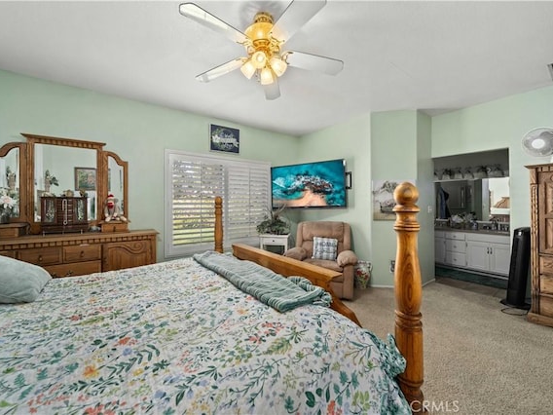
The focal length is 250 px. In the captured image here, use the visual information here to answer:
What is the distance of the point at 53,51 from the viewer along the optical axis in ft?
6.99

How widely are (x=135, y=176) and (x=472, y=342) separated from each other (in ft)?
13.5

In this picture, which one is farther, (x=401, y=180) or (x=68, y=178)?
(x=401, y=180)

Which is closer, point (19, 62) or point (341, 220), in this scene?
point (19, 62)

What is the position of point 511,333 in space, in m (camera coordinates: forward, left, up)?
(2.41, -2.26, -1.21)

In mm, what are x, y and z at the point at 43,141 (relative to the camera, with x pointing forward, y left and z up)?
(2621, 2544, 715)

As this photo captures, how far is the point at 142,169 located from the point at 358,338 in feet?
10.7

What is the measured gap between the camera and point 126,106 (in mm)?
3123

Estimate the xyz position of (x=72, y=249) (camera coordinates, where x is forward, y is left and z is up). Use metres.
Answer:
(2.45, 2.08, -0.43)

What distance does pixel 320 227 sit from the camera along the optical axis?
13.4 feet

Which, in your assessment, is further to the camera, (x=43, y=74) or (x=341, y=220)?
(x=341, y=220)

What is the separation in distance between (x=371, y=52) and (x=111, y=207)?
10.7 feet

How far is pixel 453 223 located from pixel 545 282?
263cm

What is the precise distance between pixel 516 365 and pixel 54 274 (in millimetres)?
4071

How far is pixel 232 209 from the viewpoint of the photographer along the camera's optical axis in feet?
13.6

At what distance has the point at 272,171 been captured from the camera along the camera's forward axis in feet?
15.0

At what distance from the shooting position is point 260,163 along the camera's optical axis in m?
4.47

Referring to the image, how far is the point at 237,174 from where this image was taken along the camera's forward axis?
13.7ft

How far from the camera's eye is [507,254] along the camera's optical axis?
4056 mm

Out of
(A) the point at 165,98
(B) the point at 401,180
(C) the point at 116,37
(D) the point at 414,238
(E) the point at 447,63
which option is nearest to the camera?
(D) the point at 414,238

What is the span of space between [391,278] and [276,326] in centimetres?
331

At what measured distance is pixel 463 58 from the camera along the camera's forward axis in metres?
2.36

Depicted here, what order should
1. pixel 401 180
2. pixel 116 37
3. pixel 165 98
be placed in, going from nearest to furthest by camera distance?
pixel 116 37 < pixel 165 98 < pixel 401 180
